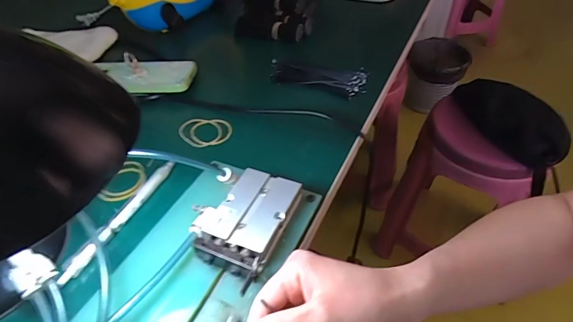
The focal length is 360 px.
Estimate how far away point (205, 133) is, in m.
0.416
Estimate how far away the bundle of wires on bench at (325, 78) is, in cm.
48.0
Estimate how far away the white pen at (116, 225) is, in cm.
33.0
